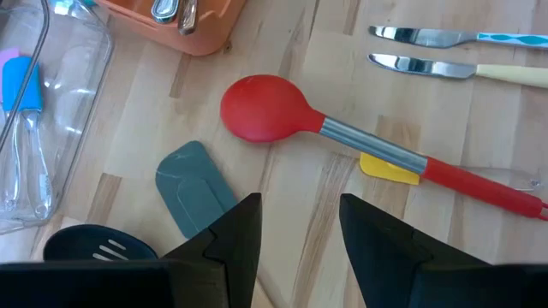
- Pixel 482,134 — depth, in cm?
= 27.4
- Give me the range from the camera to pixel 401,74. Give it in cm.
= 28.6
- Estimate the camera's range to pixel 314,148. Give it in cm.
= 28.0
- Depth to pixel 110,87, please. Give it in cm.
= 29.9
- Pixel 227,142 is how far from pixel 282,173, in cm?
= 6.4
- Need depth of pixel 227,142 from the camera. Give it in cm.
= 28.5
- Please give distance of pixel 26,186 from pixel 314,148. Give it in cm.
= 30.1
